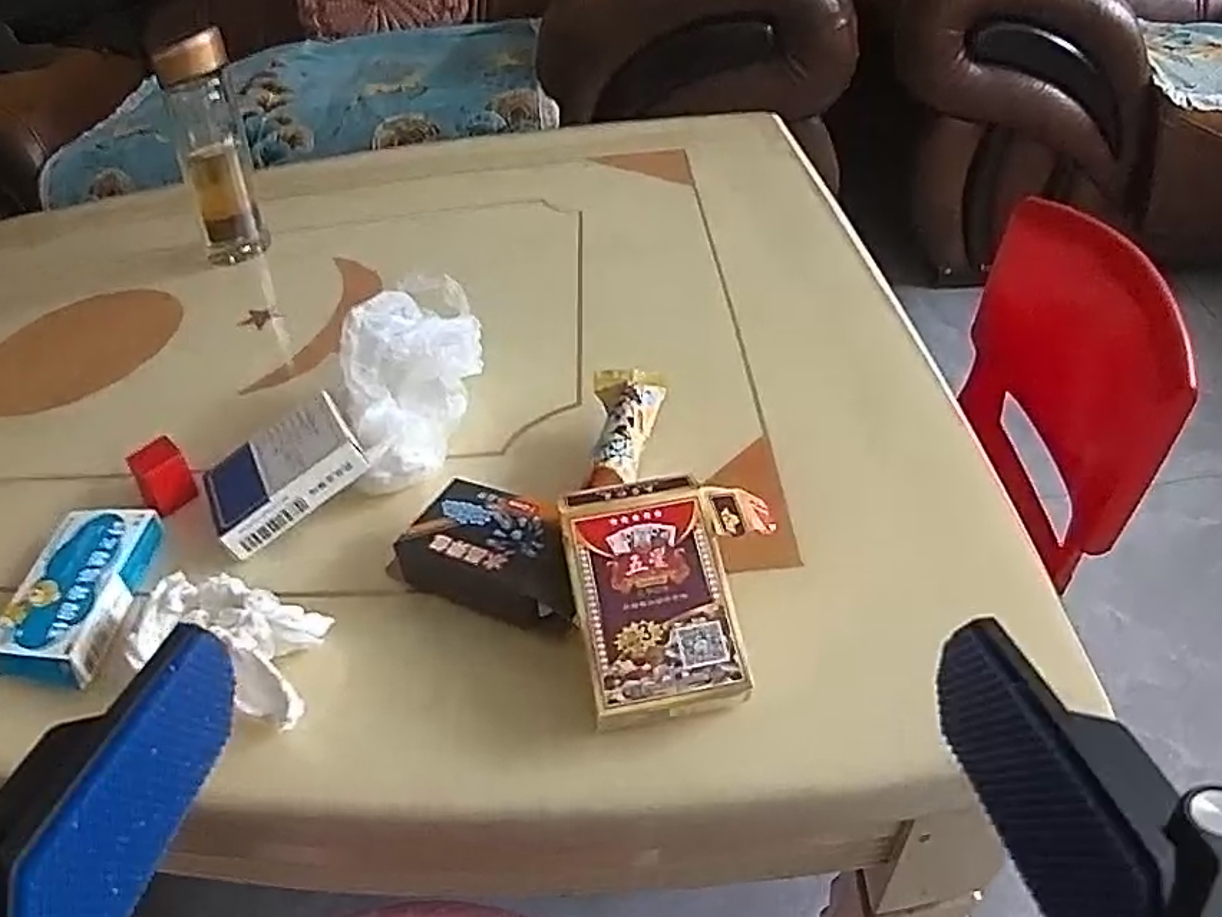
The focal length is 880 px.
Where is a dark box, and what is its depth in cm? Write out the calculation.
Location: (485, 550)
Edge pixels: (473, 608), (513, 494)
Size in pixels = √((513 - 473)² + (608 - 494)²) = 121 px
Actual size ≈ 5.5 cm
Distance from the camera = focal length · actual size / size in pixels = 880 · 5.5 / 121 = 40.0 cm
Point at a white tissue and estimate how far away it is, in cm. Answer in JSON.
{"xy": [253, 620], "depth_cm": 34.0}
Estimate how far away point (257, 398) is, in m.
0.55
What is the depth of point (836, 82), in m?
1.26
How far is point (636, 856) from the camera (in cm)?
31.0
